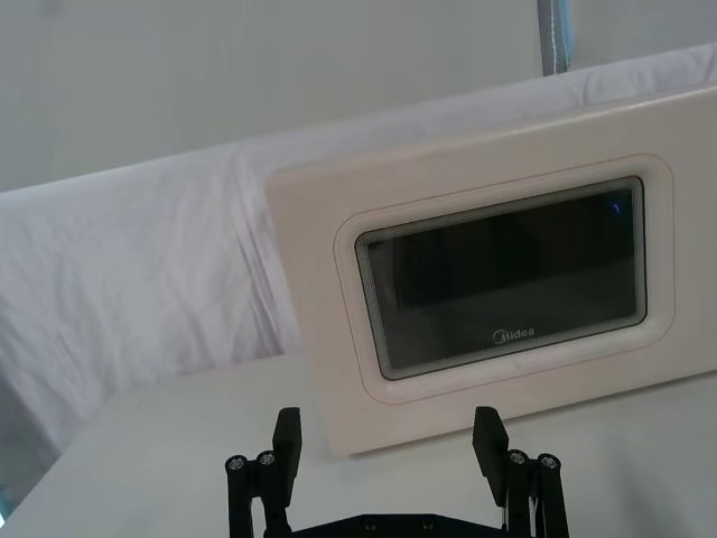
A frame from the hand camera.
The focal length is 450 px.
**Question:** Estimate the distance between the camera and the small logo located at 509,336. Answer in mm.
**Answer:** 366 millimetres

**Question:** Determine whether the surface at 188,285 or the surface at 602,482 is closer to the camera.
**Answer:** the surface at 602,482

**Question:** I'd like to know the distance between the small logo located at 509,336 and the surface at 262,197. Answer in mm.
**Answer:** 419 millimetres

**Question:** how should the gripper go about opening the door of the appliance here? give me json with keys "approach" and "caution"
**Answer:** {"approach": "find the door's edge or handle first, then pull it slowly and steadily", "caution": "don't press or knock the jaws against the dark window"}

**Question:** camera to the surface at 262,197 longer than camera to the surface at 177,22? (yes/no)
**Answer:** no

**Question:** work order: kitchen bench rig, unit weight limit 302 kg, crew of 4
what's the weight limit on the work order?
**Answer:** the weight limit is listed as 302 kg.

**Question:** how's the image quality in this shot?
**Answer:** it's a bit soft and hazy, with dull, muted lighting.

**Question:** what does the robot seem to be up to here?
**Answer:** probably approaching a microwave

